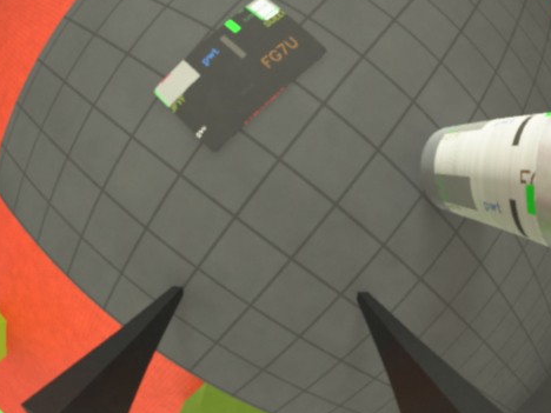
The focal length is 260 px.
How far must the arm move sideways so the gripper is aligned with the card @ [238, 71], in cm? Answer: 1.7 cm left
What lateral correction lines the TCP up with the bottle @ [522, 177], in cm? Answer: 8.8 cm right
